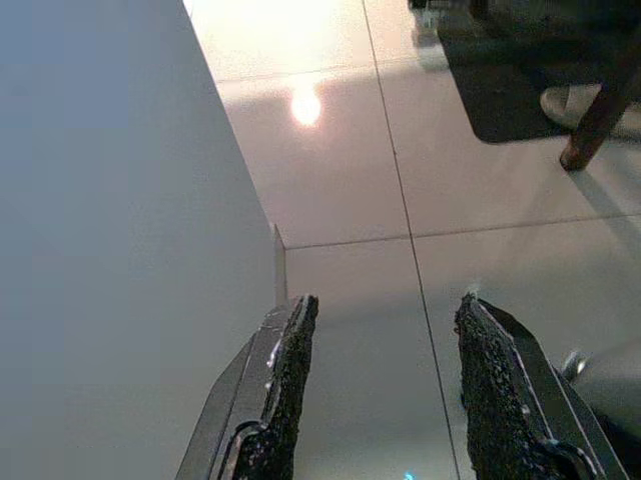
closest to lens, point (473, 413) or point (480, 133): point (473, 413)
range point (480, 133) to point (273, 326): 41.3 inches
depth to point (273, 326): 3.5 inches
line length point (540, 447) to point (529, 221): 36.3 inches
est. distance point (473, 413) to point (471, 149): 39.0 inches
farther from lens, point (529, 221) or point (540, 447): point (529, 221)
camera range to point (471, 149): 39.1 inches
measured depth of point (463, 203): 36.1 inches
